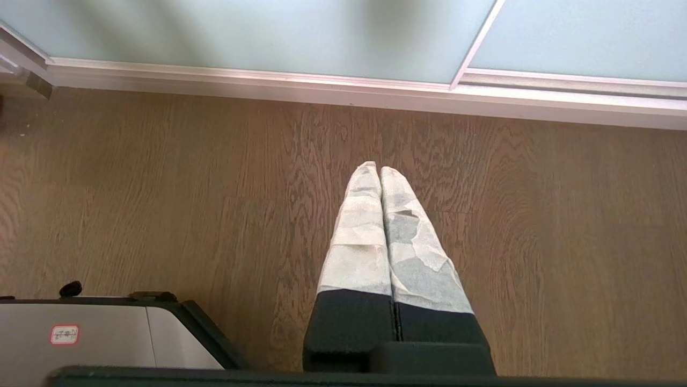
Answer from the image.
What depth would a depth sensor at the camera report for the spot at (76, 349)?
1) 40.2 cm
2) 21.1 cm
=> 1
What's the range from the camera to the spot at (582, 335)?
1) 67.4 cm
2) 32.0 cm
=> 1
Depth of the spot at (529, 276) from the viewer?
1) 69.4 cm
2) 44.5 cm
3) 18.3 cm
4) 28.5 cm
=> 1
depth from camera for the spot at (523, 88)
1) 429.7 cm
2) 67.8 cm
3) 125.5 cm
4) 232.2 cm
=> 2
